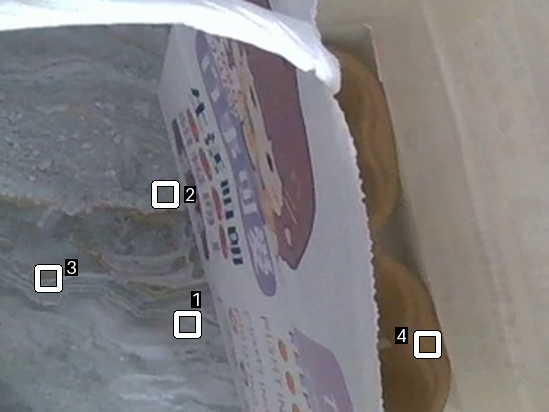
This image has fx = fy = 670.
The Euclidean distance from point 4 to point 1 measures 12.9 cm.
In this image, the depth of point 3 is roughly 35.6 cm.
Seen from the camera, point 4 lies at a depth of 33.9 cm.
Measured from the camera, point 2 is 37.2 cm away.
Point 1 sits 36.9 cm from the camera.
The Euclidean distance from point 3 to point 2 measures 7.2 cm.
